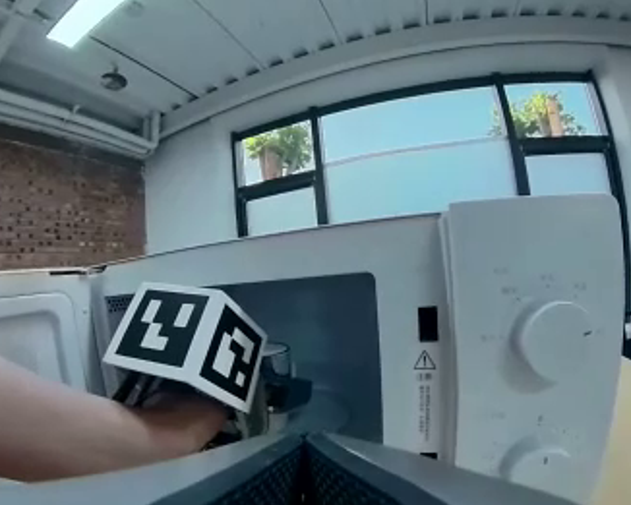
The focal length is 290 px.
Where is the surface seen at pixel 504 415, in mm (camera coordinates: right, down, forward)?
(96, 78, 118)

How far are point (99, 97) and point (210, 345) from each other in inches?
122.82

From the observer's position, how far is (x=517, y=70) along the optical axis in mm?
2037

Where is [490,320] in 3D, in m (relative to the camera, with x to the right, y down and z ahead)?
(0.085, 0.031, 0.127)

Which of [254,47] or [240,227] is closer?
[254,47]

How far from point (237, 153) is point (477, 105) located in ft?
7.195

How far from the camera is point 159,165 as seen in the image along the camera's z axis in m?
2.901

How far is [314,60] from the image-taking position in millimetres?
2286

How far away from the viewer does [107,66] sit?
1872 millimetres

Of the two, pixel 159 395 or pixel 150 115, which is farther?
pixel 150 115

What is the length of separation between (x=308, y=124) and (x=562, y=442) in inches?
111.24

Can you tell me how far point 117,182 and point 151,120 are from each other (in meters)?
0.759

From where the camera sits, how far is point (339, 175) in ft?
8.295

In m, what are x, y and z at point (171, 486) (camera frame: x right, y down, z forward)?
(-0.039, 0.062, 0.058)

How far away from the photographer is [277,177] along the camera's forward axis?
2713 millimetres

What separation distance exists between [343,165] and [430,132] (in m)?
0.775

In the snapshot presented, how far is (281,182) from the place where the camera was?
269.0 centimetres

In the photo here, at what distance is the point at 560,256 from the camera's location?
11.8 cm

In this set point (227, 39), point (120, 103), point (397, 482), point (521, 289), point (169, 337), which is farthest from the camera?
point (120, 103)

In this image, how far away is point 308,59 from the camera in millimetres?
2304

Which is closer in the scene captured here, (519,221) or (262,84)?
(519,221)

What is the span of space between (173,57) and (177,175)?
45.50 inches

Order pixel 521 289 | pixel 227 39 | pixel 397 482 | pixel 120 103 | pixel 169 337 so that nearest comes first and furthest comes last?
pixel 397 482, pixel 521 289, pixel 169 337, pixel 227 39, pixel 120 103
